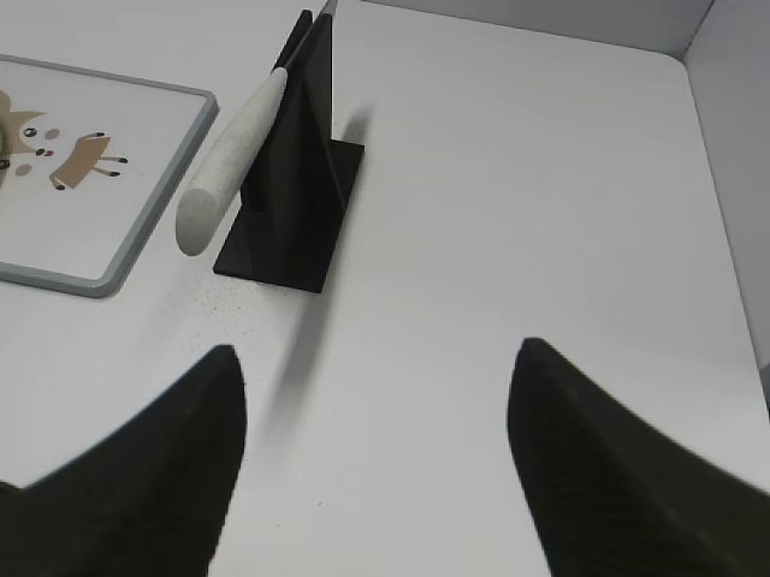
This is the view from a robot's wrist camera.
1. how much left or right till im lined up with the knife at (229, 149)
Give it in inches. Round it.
left 3 in
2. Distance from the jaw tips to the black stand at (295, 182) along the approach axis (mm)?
285 mm
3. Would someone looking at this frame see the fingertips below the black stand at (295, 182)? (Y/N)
Y
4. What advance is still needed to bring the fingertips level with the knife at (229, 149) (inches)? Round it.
7 in
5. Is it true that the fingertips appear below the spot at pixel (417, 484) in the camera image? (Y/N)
N
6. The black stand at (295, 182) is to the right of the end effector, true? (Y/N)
N
